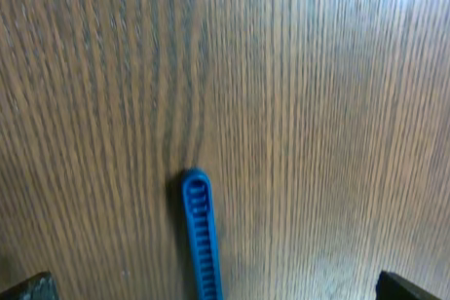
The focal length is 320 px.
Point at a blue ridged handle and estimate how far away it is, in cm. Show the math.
Location: (196, 181)
Edge pixels: (193, 261), (218, 258)
Span in pixels = √((218 - 193)² + (261 - 258)²) = 25 px
Real span ≈ 1.0 cm
Depth = focal length · real span / span in pixels = 320 · 1.0 / 25 = 12.8 cm
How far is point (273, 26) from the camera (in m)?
0.110
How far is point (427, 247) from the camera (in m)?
0.164
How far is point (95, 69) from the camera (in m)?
0.105
